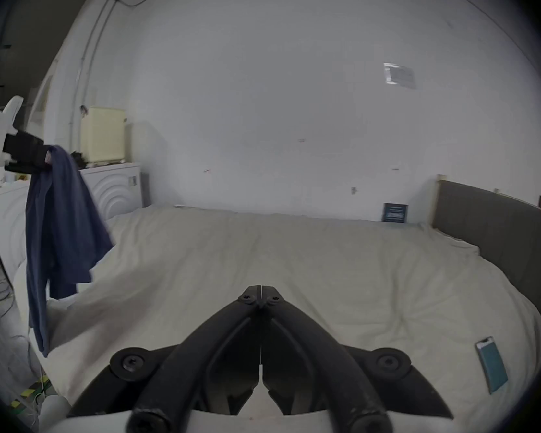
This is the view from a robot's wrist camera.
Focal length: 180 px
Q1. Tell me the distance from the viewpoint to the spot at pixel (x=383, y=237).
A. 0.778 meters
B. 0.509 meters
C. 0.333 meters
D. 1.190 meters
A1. A

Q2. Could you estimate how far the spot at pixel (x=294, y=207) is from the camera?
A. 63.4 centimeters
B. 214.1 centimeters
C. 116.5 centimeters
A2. C

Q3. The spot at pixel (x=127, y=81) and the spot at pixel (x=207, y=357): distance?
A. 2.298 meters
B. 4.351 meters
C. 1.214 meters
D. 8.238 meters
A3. A

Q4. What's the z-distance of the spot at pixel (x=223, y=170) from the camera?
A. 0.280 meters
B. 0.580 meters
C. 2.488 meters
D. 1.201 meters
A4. D

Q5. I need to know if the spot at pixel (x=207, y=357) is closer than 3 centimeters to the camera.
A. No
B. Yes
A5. A

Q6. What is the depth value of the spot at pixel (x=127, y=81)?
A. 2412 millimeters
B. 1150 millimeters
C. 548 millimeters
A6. B

